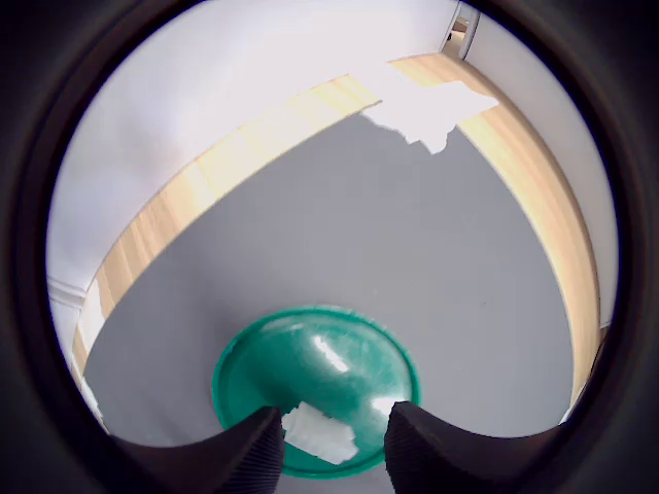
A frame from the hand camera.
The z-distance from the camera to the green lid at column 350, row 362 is 10.7 cm.
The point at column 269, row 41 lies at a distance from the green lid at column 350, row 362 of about 14.2 cm.
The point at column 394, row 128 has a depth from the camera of 13.5 cm.
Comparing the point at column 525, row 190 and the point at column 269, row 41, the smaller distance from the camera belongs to the point at column 269, row 41.
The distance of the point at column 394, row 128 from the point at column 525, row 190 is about 9.2 cm.
